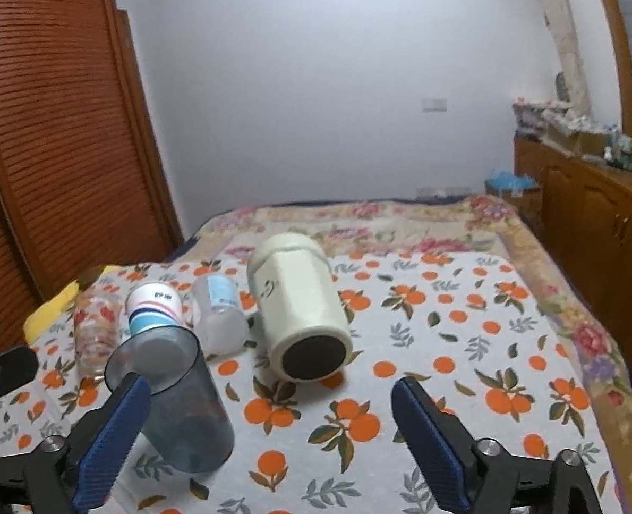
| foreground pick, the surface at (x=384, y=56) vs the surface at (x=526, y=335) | surface at (x=526, y=335) |
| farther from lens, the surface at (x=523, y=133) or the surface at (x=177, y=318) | surface at (x=523, y=133) |
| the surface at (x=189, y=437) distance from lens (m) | 0.18 |
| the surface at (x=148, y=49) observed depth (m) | 1.86 |
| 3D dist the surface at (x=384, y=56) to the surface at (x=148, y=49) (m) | 1.68 |
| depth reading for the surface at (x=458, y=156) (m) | 2.04 |
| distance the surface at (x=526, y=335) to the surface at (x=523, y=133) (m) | 2.12 |
